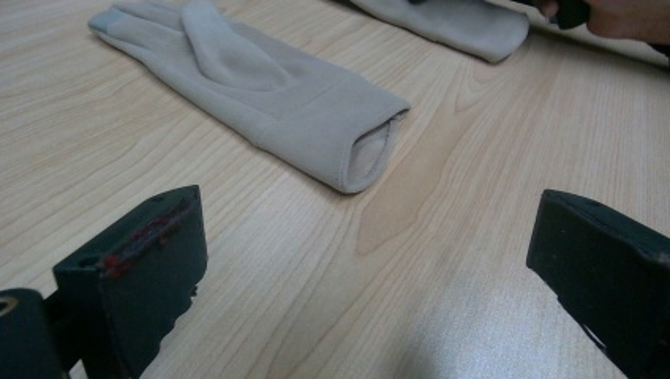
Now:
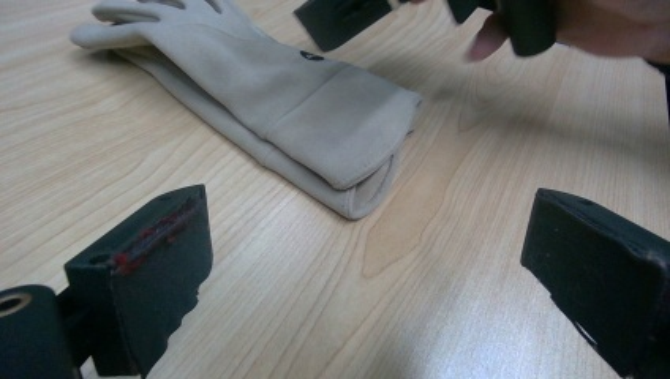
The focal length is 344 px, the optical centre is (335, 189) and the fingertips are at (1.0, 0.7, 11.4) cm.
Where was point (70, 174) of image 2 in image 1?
[61, 159]
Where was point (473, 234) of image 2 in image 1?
[470, 211]
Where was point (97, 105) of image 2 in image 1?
[89, 92]
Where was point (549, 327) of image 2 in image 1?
[549, 302]
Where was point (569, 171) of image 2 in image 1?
[570, 148]
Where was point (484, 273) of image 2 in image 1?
[482, 250]
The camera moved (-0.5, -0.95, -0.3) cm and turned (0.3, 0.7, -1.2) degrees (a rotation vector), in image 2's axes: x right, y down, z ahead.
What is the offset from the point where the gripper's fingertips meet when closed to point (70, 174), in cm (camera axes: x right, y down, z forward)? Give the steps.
In image 1: (61, 159)
Lens distortion: small
Corrected for the turn = (61, 159) rotated by (-0.3, -0.7, 1.2) degrees = (55, 155)
Shift in y = 155 - 174 = -19 px
Pixels from centre = 155 - 189 = -34 px
Depth = (focal length * move down - pixels from centre * move ahead) / shift = (344 * (-0.95) - (-34) * (-0.3)) / (-19) = (-326.8 - 10.2) / (-19) = -337 / (-19) = 17.7 cm
Right of the camera: about -13.8 cm
Down from the camera: about -0.8 cm
From the fingertips = (right, down, depth) - fingertips = (-13.8, -0.8, 17.7) - (1.0, 0.7, 11.4) = (-14.8, -1.5, 6.3) cm
Between the fingers? no
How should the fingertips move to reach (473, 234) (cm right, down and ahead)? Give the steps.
In image 1: (470, 211)
Lens distortion: small
Corrected for the turn = (470, 211) rotated by (-0.3, -0.7, 1.2) degrees = (465, 215)
Shift in y = 215 - 234 = -19 px
Pixels from centre = 215 - 189 = 26 px
Depth = (focal length * move down - pixels from centre * move ahead) / shift = (344 * (-0.95) - 26 * (-0.3)) / (-19) = (-326.8 - (-7.8)) / (-19) = -319 / (-19) = 16.8 cm
Right of the camera = (x - centre x) * depth / focal length = (473 - 335) * 16.8 / 344 = 6.7 cm
Down from the camera = (y - centre y) * depth / focal length = (234 - 189) * 16.8 / 344 = 2.2 cm
From the fingertips = (right, down, depth) - fingertips = (6.7, 2.2, 16.8) - (1.0, 0.7, 11.4) = (5.7, 1.5, 5.4) cm
Between the fingers? no
